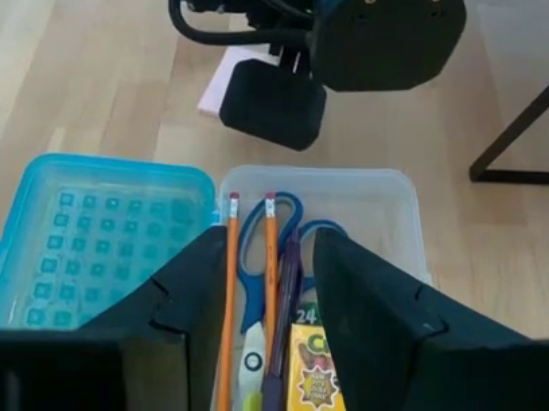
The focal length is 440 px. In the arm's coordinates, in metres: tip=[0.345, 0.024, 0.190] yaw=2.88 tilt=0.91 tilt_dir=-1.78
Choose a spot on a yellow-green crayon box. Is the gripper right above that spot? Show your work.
Yellow-green crayon box: pixel (310, 364)
Spot straight below the gripper: (269, 363)
Error right in the image ≈ 0.023 m
Error up in the image ≈ -0.003 m
Image right, in the arm's axes = (cos(yaw), sin(yaw)) = (cos(2.88), sin(2.88)) = (-0.966, 0.259)
Image up, in the arm's axes = (-sin(yaw), cos(yaw)) = (-0.259, -0.966)
Move = error right × image right + error up × image up = 0.023 × (-0.966, 0.259) + (-0.003) × (-0.259, -0.966) = (-0.021, 0.009) m
New position = tip + move = (0.345, 0.024) + (-0.021, 0.009) = (0.324, 0.033) m
Length of the move = √((-0.021)² + 0.009²) = 0.023 m
Lined up (within 0.02 m)? 0.023 ≥ 0.02, so no
